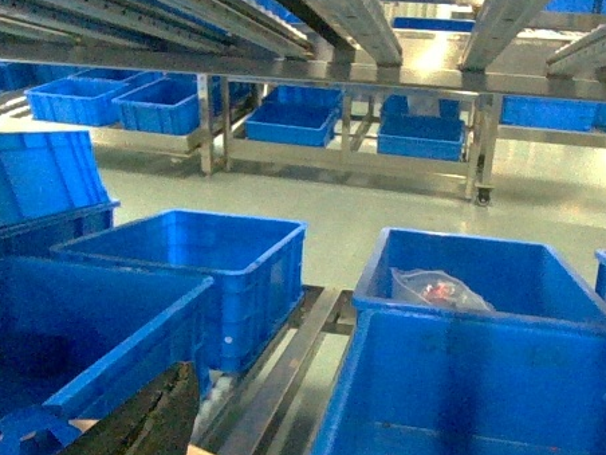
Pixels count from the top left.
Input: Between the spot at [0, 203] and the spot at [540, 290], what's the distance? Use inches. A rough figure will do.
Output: 38 in
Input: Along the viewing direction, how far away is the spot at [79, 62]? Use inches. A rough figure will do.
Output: 44 in
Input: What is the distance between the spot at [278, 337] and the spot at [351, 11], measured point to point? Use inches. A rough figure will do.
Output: 26 in
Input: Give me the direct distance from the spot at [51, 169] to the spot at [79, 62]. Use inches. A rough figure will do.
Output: 9 in
